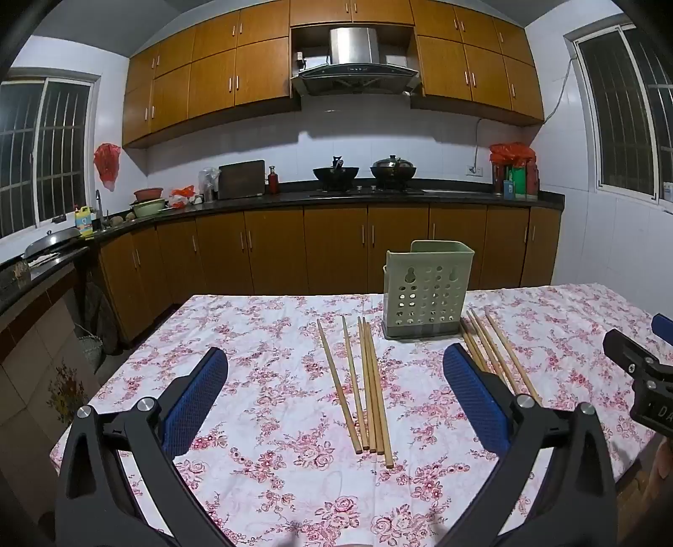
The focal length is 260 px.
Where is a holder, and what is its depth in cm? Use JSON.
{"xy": [427, 294], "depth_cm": 37.1}
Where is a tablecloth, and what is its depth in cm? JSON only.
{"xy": [261, 471], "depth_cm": 18.8}
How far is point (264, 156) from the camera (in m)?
1.928
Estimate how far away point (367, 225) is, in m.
1.526
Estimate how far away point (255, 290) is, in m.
1.705
